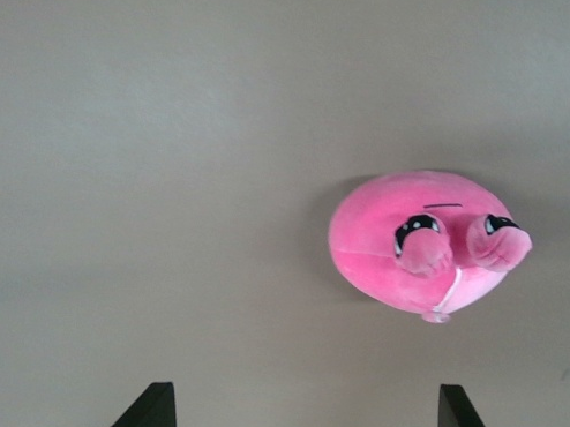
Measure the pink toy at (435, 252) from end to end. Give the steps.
Physical size ~ 15.9 cm
Endpoints: (366, 183), (480, 297)
Apparent size = sqrt((480 - 366)**2 + (297 - 183)**2) = 161 px
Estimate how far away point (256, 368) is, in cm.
58.8
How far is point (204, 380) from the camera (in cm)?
59.2
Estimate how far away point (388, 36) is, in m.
0.487
